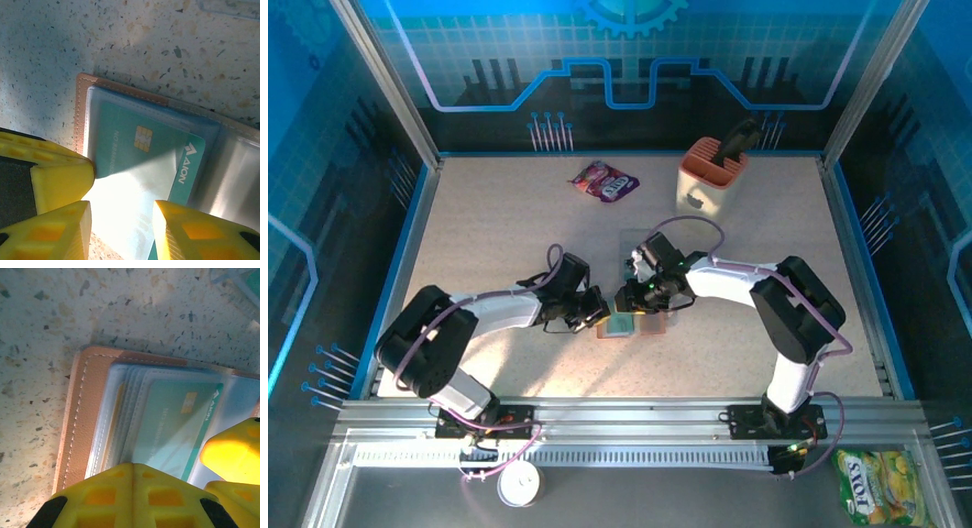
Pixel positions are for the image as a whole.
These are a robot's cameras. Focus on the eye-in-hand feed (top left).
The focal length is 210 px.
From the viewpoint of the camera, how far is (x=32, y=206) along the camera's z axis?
8.8cm

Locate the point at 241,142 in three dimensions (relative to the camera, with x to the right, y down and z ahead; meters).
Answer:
(0.044, 0.005, 0.085)

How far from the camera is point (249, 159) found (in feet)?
0.276

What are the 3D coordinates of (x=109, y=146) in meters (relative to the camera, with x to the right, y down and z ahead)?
(-0.011, 0.009, 0.112)

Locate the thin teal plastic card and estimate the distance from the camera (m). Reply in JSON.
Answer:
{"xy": [129, 143], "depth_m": 0.103}

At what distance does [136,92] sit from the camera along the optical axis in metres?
0.108

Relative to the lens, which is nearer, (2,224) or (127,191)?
(2,224)

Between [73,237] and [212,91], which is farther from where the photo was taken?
[212,91]

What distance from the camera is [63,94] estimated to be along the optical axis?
0.145 meters

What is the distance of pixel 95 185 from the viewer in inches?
5.02

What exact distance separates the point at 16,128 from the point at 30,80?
61 millimetres

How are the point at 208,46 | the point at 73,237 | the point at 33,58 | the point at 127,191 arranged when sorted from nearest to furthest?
the point at 73,237 → the point at 208,46 → the point at 127,191 → the point at 33,58

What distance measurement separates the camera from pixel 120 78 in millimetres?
113

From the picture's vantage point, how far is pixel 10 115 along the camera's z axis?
0.659ft

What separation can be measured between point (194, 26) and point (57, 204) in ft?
0.318

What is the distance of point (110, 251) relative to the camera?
6.21 inches

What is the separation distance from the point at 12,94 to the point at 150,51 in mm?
147
